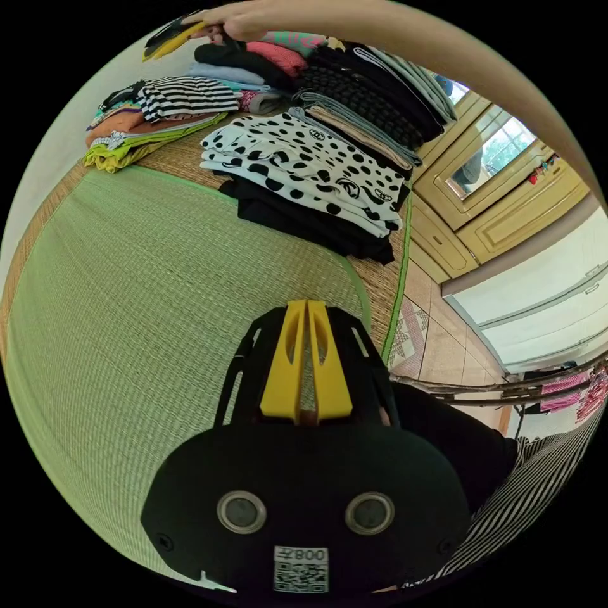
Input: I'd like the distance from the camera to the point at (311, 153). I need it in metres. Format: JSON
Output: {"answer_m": 0.180}
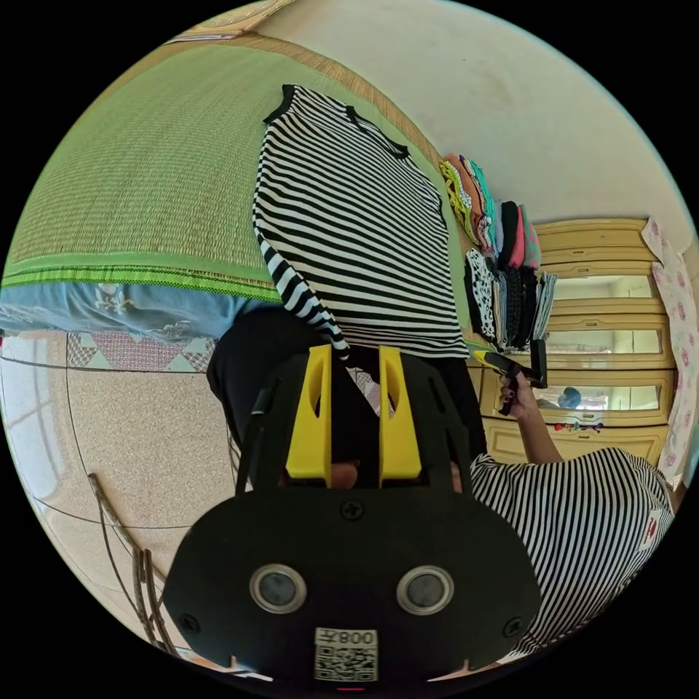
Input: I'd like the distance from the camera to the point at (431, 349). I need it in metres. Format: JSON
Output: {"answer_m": 0.390}
